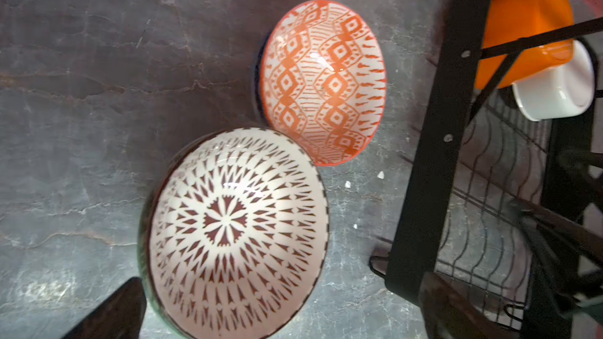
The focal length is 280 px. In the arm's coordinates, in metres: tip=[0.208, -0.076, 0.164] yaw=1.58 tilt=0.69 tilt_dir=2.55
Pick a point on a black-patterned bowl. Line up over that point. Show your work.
Black-patterned bowl: at (235, 235)
Where the gripper would land: (212, 224)
Offset right in the picture ≈ 0.016 m
Offset up in the picture ≈ -0.009 m
Picture right, in the arm's axes = (cos(yaw), sin(yaw)) = (cos(1.58), sin(1.58)) = (-0.009, 1.000)
Picture up, in the arm's axes = (-sin(yaw), cos(yaw)) = (-1.000, -0.009)
Move = offset right * picture right + offset up * picture up = 0.016 * (-0.009, 1.000) + (-0.009) * (-1.000, -0.009) = (0.009, 0.016) m
Target = tip + move = (0.208, -0.076) + (0.009, 0.016) = (0.217, -0.060) m
Length of the move = sqrt(0.009^2 + 0.016^2) = 0.018 m
Lined up to begin with (within 0.02 m)? 0.018 < 0.02, so yes
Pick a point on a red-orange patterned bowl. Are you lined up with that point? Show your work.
Red-orange patterned bowl: at (322, 81)
Where the gripper would land: (212, 224)
Offset right in the picture ≈ 0.103 m
Offset up in the picture ≈ 0.109 m
Picture right, in the arm's axes = (cos(yaw), sin(yaw)) = (cos(1.58), sin(1.58)) = (-0.009, 1.000)
Picture up, in the arm's axes = (-sin(yaw), cos(yaw)) = (-1.000, -0.009)
Move = offset right * picture right + offset up * picture up = 0.103 * (-0.009, 1.000) + 0.109 * (-1.000, -0.009) = (-0.110, 0.102) m
Target = tip + move = (0.208, -0.076) + (-0.110, 0.102) = (0.098, 0.026) m
Length of the move = sqrt((-0.110)^2 + 0.102^2) = 0.150 m
Lined up (within 0.02 m)? 0.150 >= 0.02, so no
